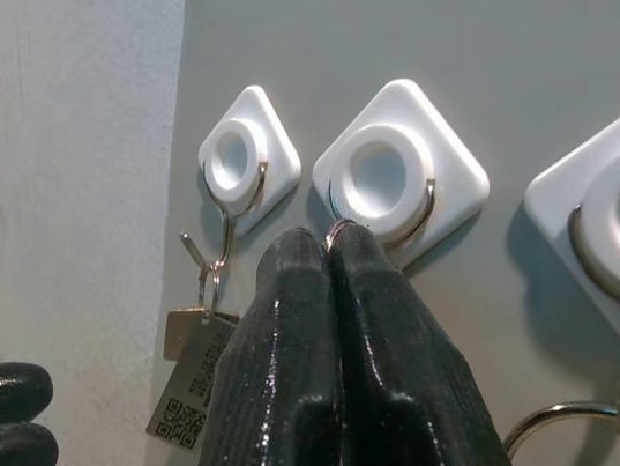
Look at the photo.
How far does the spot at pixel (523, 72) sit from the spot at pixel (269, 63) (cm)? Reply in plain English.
Approximately 8.6 centimeters.
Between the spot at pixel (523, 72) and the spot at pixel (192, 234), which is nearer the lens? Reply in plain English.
Looks like the spot at pixel (523, 72).
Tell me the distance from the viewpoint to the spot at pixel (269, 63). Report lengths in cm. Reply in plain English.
It's roughly 15.9 centimeters from the lens.
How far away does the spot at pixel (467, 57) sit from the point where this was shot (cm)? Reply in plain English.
The camera is 11.2 centimeters from the spot at pixel (467, 57).
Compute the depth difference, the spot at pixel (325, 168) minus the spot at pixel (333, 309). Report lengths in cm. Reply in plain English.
The spot at pixel (325, 168) is farther by 6.8 centimeters.
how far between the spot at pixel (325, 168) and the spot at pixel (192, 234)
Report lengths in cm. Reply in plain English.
roughly 7.8 centimeters
